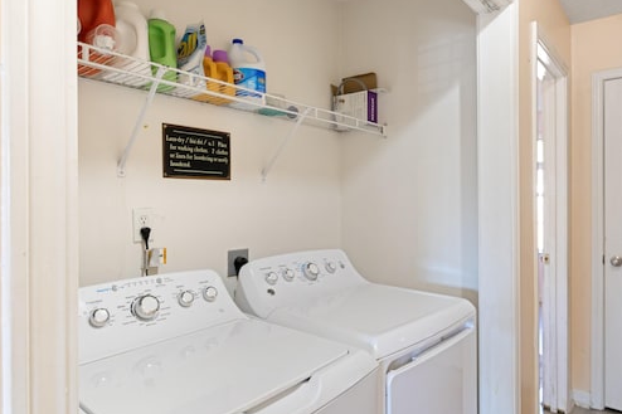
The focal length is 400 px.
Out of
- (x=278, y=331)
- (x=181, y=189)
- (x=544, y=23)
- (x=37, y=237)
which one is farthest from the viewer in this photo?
(x=544, y=23)

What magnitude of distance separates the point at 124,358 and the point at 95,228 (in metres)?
0.45

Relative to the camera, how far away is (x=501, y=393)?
1633 millimetres

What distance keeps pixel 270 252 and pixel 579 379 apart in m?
2.21

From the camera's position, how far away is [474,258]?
189 cm

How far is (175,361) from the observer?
102 cm

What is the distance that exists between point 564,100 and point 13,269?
9.32ft

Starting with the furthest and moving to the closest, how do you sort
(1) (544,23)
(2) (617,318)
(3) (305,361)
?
1. (2) (617,318)
2. (1) (544,23)
3. (3) (305,361)

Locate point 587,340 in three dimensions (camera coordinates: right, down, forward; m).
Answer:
(1.74, 0.84, 2.55)

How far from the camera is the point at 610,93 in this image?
8.00ft

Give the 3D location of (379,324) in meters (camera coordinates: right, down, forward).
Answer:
(0.22, 0.38, 1.29)

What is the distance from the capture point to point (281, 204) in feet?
6.46

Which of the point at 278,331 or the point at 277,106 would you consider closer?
the point at 278,331

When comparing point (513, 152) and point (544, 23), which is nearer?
point (513, 152)

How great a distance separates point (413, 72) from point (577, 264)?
5.37 feet

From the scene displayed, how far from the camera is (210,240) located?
1.65 meters

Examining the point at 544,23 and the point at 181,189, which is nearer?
the point at 181,189

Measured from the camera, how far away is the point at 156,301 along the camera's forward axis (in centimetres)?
122

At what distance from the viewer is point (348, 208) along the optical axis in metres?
2.35

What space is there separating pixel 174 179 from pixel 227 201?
267mm

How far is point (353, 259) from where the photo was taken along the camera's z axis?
7.63 feet

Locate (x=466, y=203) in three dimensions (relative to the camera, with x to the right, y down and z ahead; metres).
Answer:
(0.74, -0.02, 1.92)

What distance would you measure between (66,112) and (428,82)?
191 centimetres
